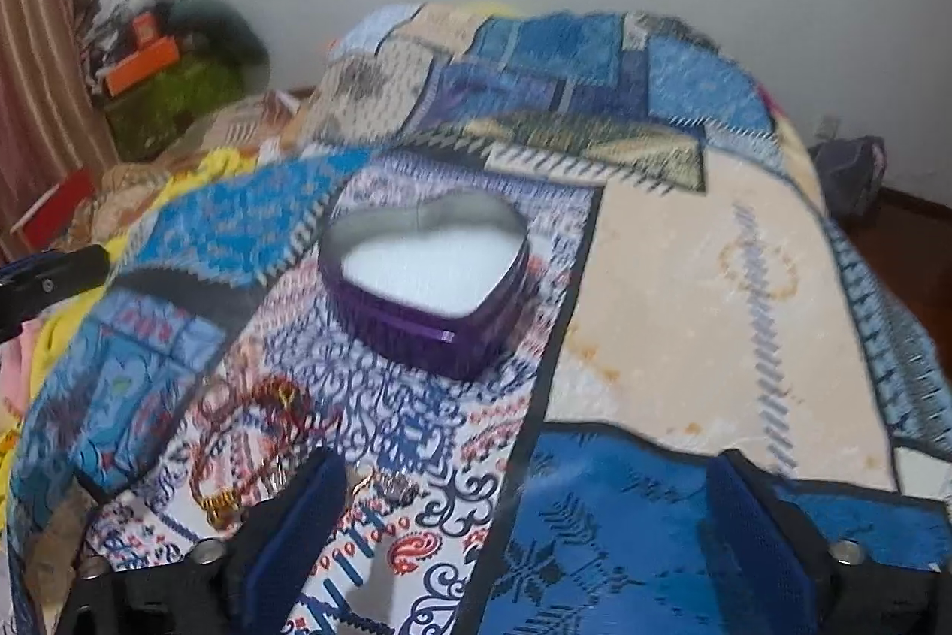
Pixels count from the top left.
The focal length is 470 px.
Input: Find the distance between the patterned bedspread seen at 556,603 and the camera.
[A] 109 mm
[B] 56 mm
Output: A
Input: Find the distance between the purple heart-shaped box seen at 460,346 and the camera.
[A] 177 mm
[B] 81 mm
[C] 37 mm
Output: A
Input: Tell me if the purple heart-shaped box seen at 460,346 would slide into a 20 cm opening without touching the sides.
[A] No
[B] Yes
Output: B
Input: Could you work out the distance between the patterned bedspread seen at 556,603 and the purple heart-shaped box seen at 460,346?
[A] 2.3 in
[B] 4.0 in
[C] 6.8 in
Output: B
